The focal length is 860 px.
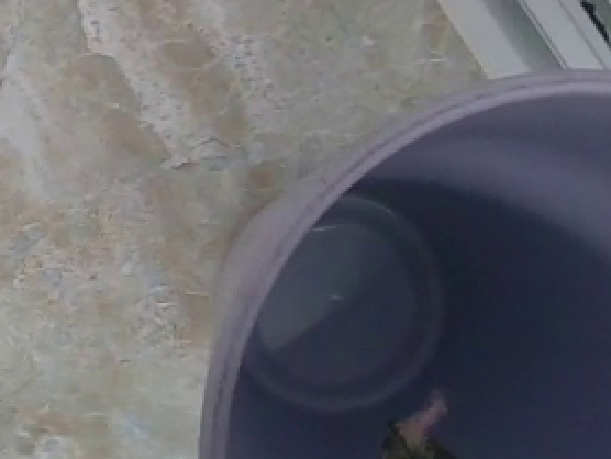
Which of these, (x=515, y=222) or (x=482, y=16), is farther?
(x=482, y=16)

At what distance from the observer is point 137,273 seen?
219 mm

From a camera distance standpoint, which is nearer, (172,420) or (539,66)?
(172,420)

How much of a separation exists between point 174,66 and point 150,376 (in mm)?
80

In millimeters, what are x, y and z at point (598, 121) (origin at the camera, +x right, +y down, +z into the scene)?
(38, -14, 120)

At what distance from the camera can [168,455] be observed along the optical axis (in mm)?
223

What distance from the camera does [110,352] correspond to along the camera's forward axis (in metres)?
0.22

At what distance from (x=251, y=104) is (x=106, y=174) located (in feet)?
0.14

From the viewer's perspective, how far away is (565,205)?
0.536 ft

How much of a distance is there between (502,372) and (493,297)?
0.02 meters

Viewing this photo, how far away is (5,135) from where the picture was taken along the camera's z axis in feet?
0.69

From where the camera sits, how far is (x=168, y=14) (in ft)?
0.71

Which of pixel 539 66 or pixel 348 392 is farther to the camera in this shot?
pixel 539 66

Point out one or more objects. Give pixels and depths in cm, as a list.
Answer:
- lavender cup (587,354): 17.5 cm

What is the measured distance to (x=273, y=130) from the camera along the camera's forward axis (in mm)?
224

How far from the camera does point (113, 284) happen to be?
8.57 inches

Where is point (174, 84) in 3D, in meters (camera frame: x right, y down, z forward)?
(-0.034, -0.037, 0.218)
